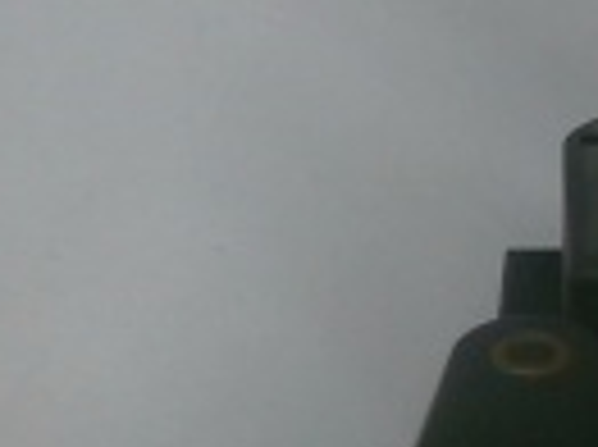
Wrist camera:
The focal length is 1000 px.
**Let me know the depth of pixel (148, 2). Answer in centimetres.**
18.6 centimetres

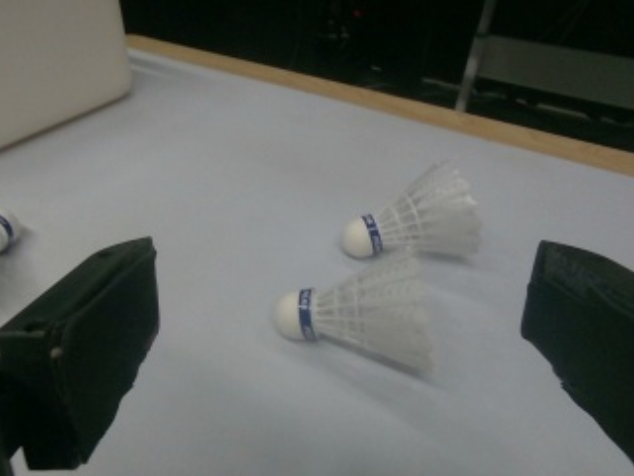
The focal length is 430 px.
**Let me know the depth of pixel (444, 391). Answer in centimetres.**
21.7 centimetres

